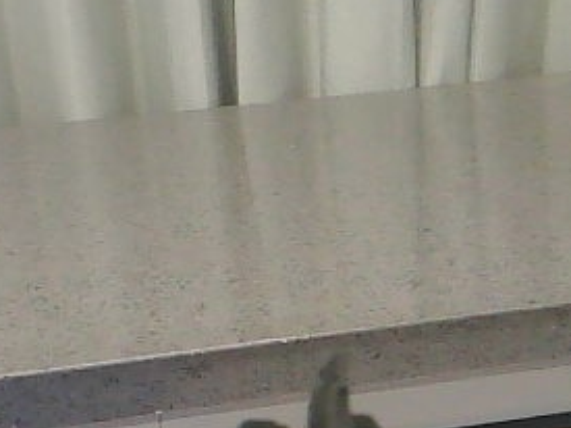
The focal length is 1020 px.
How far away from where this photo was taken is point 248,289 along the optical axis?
0.687m

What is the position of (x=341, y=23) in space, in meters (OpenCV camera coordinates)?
(0.064, -0.217, 1.173)

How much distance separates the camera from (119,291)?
2.301ft

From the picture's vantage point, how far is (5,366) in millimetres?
610

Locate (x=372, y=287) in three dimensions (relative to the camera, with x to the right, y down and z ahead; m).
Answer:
(0.058, 0.049, 0.671)

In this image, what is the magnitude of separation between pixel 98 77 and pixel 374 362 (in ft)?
2.107

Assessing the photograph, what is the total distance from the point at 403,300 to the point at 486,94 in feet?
1.814

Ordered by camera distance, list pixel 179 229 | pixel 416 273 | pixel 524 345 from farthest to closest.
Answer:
1. pixel 179 229
2. pixel 416 273
3. pixel 524 345

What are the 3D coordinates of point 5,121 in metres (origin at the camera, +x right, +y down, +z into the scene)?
(-0.320, -0.105, 1.177)

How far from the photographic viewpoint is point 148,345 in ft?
2.031

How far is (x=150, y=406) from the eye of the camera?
61.7 centimetres

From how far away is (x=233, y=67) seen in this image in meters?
1.185

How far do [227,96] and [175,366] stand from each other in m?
0.627

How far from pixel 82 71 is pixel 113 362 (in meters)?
0.595

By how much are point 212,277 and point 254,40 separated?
51.2 cm

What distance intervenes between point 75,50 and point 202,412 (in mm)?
605

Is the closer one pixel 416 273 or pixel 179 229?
pixel 416 273

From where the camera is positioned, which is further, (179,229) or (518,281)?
(179,229)

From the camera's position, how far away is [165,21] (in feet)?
3.747

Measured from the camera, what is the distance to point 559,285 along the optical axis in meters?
0.646

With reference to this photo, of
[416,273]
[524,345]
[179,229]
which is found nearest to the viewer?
[524,345]

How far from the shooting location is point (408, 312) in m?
0.629
